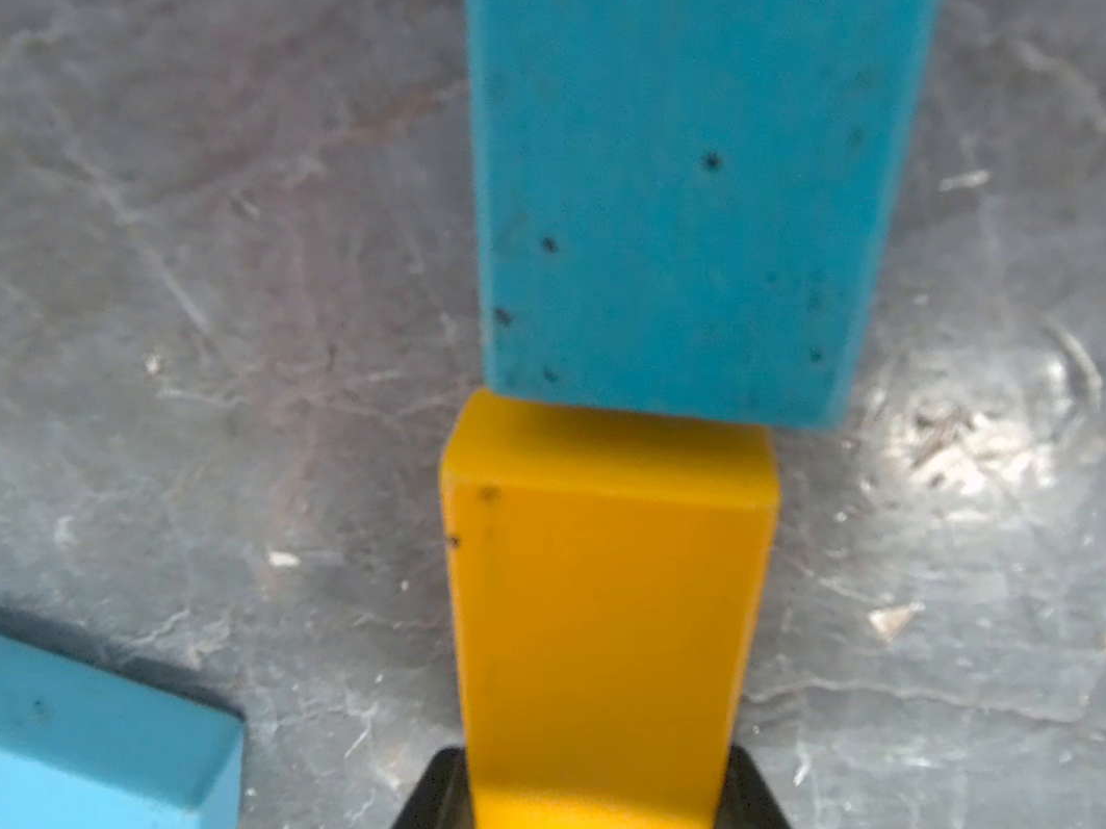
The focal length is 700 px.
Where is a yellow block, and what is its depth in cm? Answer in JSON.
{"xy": [580, 714], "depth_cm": 7.5}
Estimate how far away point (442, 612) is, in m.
0.090
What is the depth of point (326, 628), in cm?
9.4
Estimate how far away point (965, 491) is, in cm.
7.2
